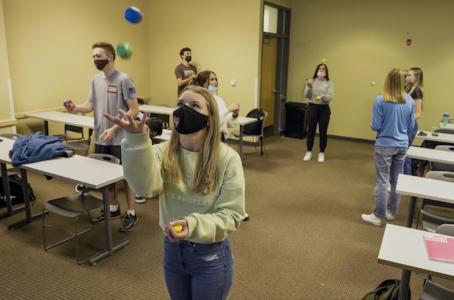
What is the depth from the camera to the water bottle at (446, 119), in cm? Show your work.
Opposite edges: (446, 112), (444, 126)
Real span parallel to the image plane ≈ 21.1 cm
Span in the image = √((446 - 444)² + (126 - 112)²) = 14 px
Focal length ≈ 370 px
Depth = focal length × real span / span in the image = 370 × 21.1 / 14 = 557.6 cm
